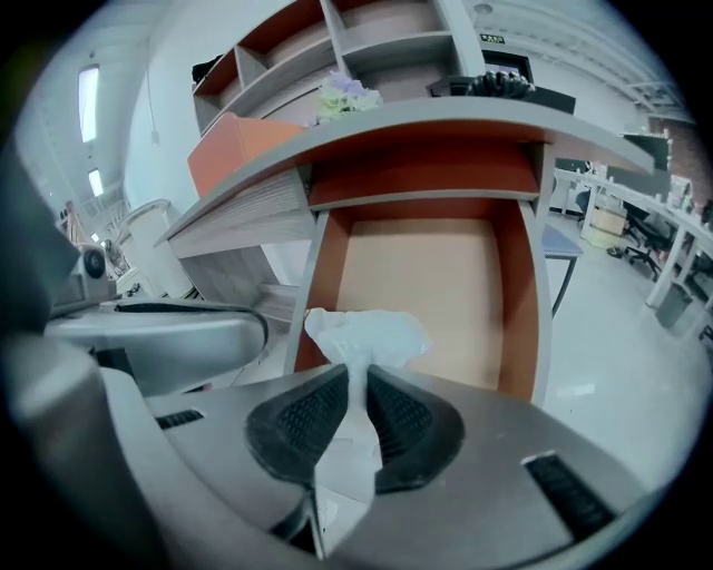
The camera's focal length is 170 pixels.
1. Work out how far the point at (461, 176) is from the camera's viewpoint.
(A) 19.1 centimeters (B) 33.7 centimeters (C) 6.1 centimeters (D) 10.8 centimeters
D
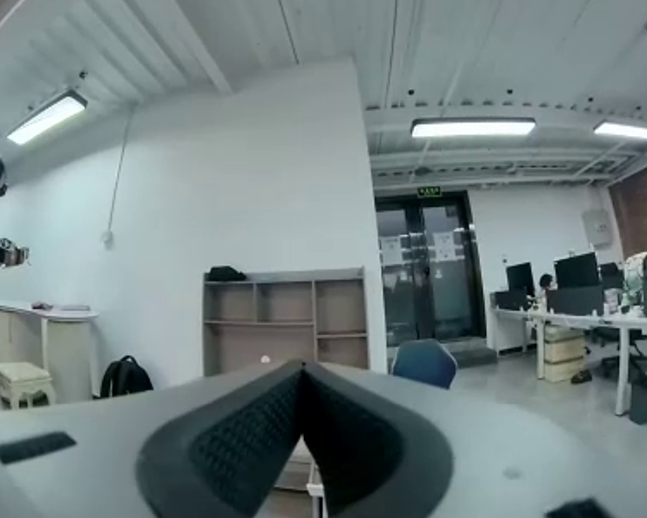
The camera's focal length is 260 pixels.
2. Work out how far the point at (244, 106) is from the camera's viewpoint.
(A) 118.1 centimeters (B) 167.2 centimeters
B
